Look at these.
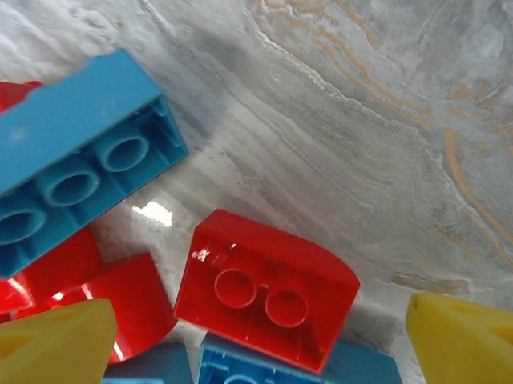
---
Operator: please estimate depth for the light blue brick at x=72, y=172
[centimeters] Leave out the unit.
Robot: 7.7
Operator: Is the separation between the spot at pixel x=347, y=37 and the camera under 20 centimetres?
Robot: Yes.
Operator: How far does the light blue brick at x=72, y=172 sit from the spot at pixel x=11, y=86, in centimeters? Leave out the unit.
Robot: 3.8
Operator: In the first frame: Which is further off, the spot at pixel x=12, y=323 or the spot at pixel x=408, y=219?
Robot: spot at pixel x=408, y=219
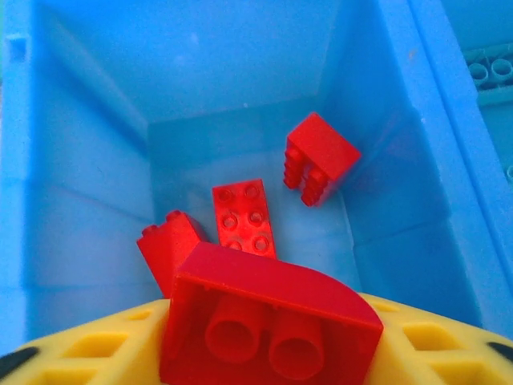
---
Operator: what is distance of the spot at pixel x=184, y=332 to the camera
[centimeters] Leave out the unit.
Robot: 7.3
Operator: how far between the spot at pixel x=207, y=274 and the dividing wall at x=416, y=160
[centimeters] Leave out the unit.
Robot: 8.2
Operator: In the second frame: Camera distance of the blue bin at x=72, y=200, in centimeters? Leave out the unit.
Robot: 12.6
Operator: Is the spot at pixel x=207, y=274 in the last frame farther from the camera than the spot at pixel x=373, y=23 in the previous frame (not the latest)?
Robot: No.
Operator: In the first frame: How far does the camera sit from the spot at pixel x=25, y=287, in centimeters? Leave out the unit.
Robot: 9.4
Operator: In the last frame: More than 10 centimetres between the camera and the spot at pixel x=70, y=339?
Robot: No.
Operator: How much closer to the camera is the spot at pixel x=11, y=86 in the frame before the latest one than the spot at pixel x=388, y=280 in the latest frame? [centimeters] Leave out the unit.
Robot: 6.0
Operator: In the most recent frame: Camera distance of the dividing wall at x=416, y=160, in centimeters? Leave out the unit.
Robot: 10.8
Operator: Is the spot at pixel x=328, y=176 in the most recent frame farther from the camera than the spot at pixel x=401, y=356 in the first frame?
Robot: Yes.
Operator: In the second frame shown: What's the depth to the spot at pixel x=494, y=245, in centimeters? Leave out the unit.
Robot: 9.2
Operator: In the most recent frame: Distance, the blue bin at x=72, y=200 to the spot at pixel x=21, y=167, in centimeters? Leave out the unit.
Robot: 2.5
